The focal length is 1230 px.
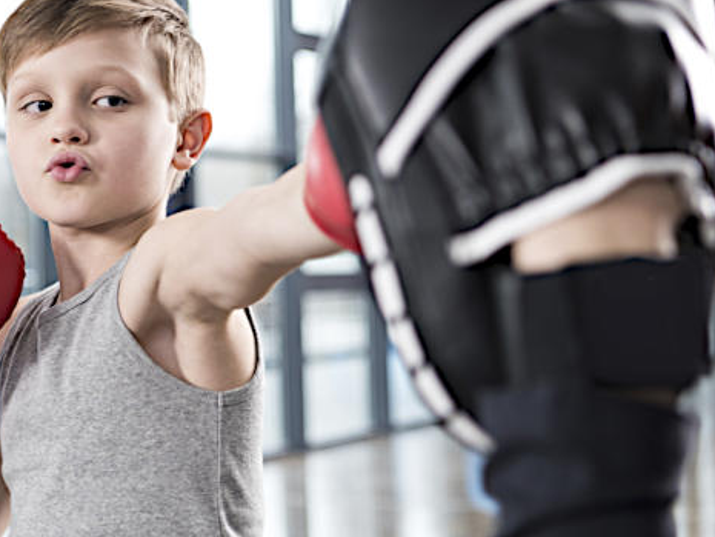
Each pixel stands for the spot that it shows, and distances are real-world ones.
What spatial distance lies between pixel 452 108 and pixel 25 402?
0.77 m

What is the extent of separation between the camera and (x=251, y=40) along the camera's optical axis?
6.50 m

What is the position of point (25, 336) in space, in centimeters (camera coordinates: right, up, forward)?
(-32, -7, 120)

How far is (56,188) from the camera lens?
1.07 metres

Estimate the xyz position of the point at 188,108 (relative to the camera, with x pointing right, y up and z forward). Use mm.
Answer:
(-162, 153, 1178)

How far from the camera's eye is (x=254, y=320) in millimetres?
1140

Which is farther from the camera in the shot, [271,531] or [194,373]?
[271,531]

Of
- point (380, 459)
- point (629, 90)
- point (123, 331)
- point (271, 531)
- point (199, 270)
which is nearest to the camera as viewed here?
point (629, 90)

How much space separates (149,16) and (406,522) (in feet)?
11.7

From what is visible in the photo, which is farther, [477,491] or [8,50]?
[8,50]

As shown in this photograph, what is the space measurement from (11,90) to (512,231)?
2.56 feet

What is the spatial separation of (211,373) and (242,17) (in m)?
5.60

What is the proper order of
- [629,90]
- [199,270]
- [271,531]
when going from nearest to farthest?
1. [629,90]
2. [199,270]
3. [271,531]

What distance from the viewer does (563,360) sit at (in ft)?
1.46

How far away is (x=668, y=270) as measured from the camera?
1.47ft

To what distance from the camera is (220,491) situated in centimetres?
108

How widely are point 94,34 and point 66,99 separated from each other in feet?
0.23

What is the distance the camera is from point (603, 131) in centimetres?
43

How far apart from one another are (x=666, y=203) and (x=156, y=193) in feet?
2.44

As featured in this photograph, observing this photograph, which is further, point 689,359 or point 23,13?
point 23,13

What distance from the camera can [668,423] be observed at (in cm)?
45

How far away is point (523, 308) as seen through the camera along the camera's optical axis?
445 millimetres

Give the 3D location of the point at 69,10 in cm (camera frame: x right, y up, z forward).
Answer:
(-26, 23, 110)
